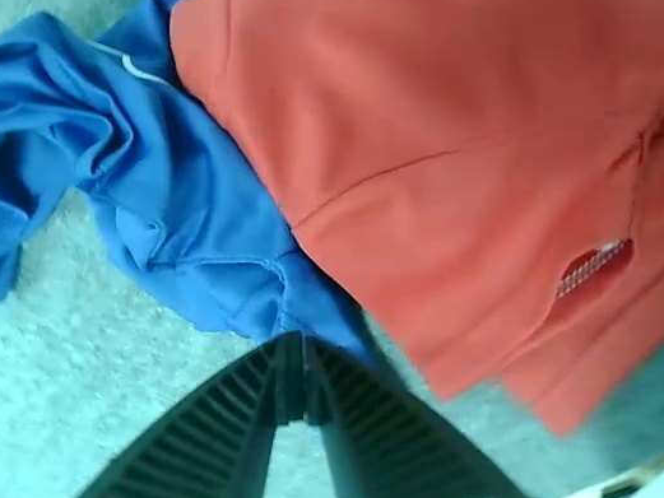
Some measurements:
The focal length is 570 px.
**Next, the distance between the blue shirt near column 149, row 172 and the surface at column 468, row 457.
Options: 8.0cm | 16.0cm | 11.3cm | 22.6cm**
16.0cm

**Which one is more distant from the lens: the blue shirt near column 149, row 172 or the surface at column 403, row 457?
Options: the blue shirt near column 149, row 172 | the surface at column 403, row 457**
the blue shirt near column 149, row 172

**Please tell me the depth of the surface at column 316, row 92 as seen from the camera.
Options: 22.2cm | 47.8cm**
22.2cm

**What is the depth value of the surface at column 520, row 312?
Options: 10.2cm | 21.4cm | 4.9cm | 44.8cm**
21.4cm

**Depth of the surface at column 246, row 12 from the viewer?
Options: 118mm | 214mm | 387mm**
214mm

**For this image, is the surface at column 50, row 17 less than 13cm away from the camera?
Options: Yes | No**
No

